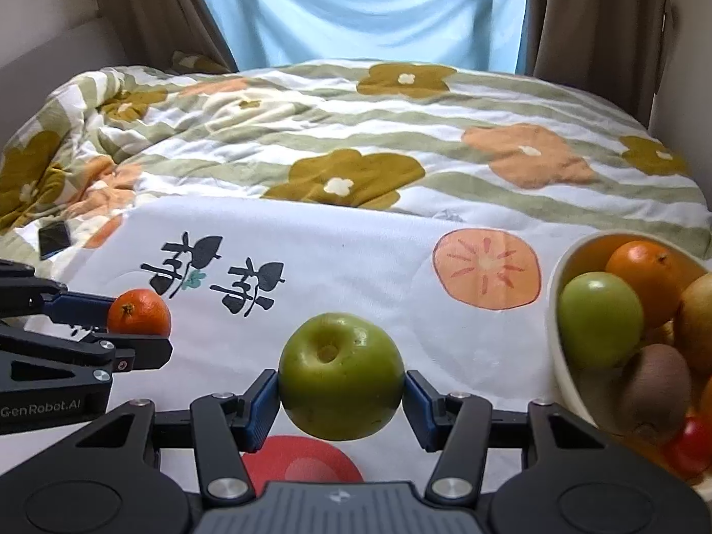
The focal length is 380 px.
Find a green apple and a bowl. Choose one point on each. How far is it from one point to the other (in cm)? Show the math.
Green apple: pixel (341, 377), depth ≈ 11.6 cm
Bowl: pixel (563, 377), depth ≈ 16.1 cm
Offset across the image ≈ 11.2 cm
Depth offset = 16.1 - 11.6 = 4.5 cm
Total distance = sqrt(offset across the image^2 + depth offset^2) = sqrt(11.2^2 + 4.5^2) = 12.1 cm
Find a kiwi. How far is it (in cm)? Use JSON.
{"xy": [655, 382], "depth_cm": 14.2}
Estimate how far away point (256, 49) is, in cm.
137.1
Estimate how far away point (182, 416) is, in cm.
8.8
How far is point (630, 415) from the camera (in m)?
0.14
